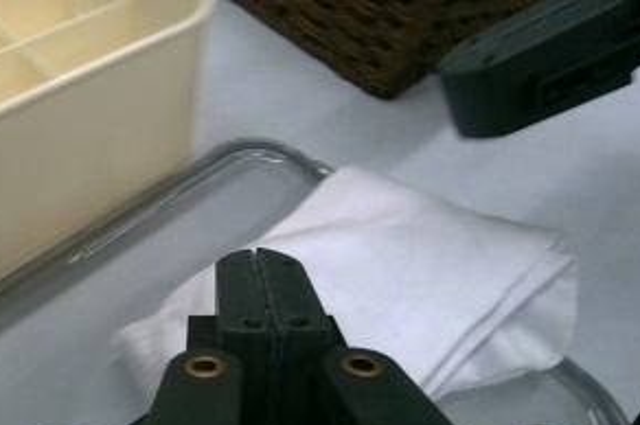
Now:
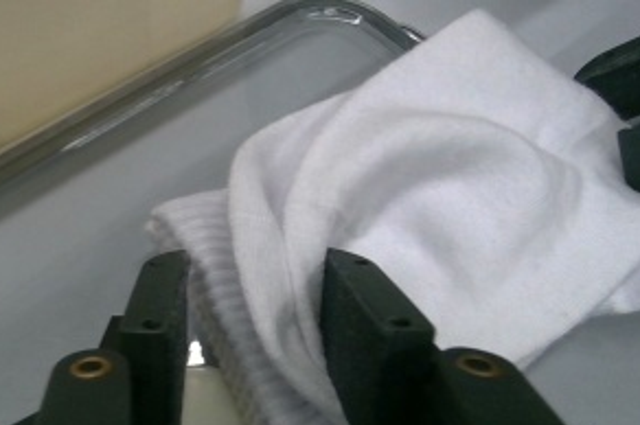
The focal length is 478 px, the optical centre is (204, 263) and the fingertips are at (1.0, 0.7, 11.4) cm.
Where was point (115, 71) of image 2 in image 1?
[92, 210]
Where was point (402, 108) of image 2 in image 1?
[313, 231]
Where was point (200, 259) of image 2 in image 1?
[152, 368]
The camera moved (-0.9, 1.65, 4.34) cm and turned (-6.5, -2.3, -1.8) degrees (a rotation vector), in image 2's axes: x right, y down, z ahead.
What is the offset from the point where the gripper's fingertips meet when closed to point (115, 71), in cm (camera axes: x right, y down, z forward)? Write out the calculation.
Match in image 1: (92, 210)
Lens distortion: small
With the camera's turn undone = (92, 210) rotated by (6.5, 2.3, 1.8) degrees = (113, 152)
Shift in y = 152 - 71 = 81 px
Pixels from centre = 152 - 263 = -111 px
Depth = (focal length * move down - pixels from centre * move ahead) / shift = (478 * 1.65 - (-111) * 4.34) / 81 = (788.7 - (-481.74)) / 81 = 1270.44 / 81 = 15.7 cm
Right of the camera = (x - centre x) * depth / focal length = (115 - 204) * 15.7 / 478 = -2.9 cm
Down from the camera = (y - centre y) * depth / focal length = (71 - 263) * 15.7 / 478 = -6.3 cm
From the fingertips = (right, down, depth) - fingertips = (-2.9, -6.3, 15.7) - (1.0, 0.7, 11.4) = (-3.9, -7.0, 4.3) cm
Between the fingers? no
